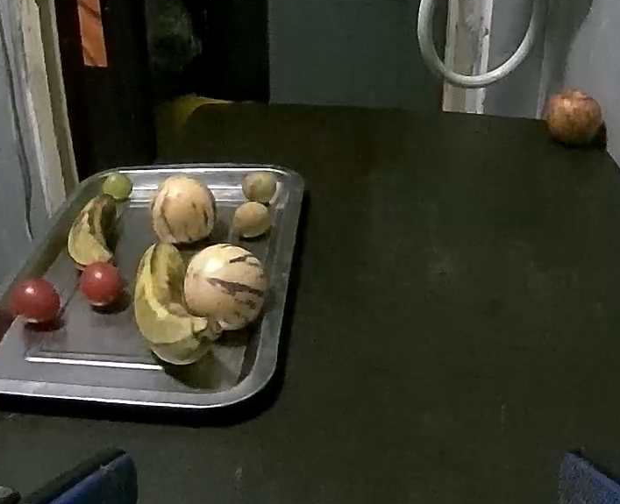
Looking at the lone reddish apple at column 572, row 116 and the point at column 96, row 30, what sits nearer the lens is the lone reddish apple at column 572, row 116.
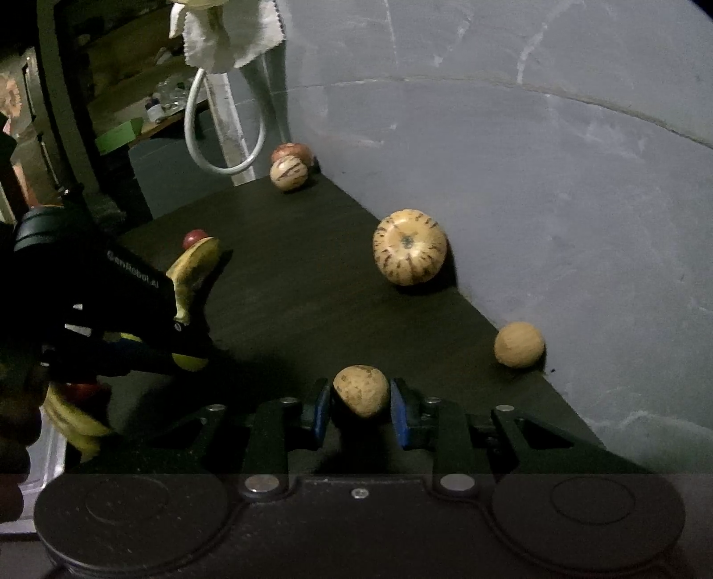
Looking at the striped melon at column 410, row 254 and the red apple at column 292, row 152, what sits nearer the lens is the striped melon.
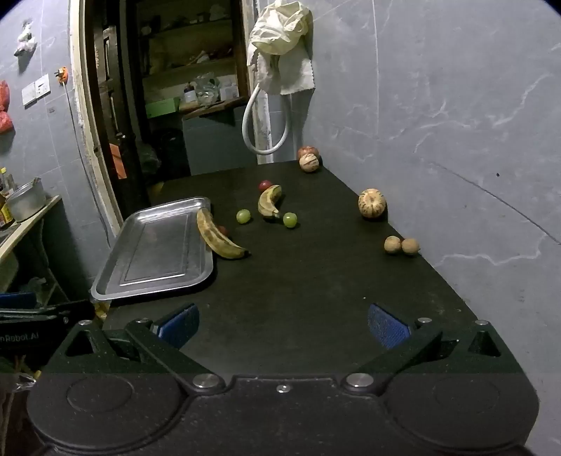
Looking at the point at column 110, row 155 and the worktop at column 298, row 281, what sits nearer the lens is the worktop at column 298, row 281.
